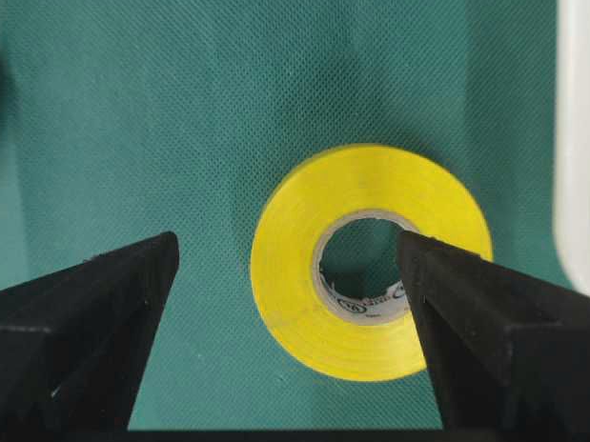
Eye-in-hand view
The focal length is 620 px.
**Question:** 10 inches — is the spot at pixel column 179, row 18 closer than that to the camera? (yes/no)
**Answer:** Yes

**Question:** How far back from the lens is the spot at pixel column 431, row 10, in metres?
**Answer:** 0.190 metres

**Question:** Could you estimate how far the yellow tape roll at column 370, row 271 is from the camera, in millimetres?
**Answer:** 201 millimetres

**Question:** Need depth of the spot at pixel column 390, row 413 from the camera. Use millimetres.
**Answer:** 211 millimetres

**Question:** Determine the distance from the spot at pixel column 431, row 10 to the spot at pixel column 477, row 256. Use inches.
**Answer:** 3.8 inches

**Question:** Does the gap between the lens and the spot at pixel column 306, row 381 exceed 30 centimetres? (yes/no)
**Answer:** No

